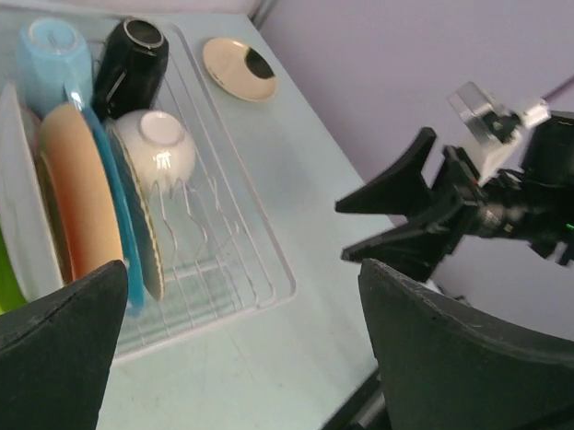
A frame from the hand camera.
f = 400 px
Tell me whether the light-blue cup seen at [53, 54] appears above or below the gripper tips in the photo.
above

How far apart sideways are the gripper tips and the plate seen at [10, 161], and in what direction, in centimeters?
left by 15.0

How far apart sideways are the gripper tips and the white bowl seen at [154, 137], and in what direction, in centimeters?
left by 10.5

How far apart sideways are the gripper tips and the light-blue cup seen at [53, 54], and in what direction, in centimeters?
left by 19.2

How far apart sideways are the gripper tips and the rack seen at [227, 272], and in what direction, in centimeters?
left by 2.4

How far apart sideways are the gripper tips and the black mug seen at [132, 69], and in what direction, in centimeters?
left by 13.2

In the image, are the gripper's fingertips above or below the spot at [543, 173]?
below

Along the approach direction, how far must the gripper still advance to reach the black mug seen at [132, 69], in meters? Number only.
0.352

